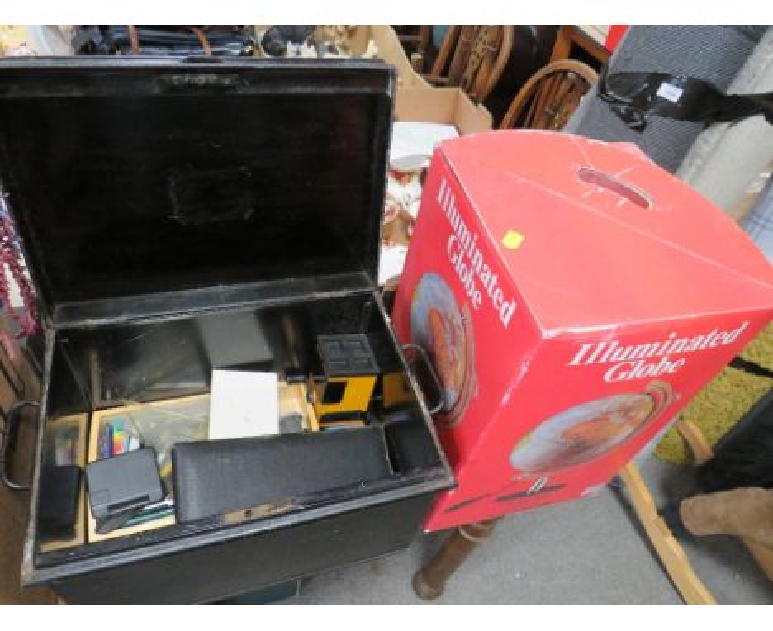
Question: Give me the width of the small black box at (123, 483), please. Use a full sentence.
Answer: Measured across, the small black box at (123, 483) comes to 83 mm.

Question: If you measured the box handle cutout at (616, 187) with a tape, what would you get along its longest side? Use a full sentence.
Answer: The longest side of the box handle cutout at (616, 187) is approximately 81 mm.

Question: Any idea how far the small black box at (123, 483) is from the box handle cutout at (616, 187)? Use a full sentence.
Answer: The small black box at (123, 483) and the box handle cutout at (616, 187) sit about 621 mm from each other.

Question: What's the distance to the box handle cutout at (616, 187) from the camera position? Use a full sentence.
Answer: The box handle cutout at (616, 187) sits 723 mm from the camera.

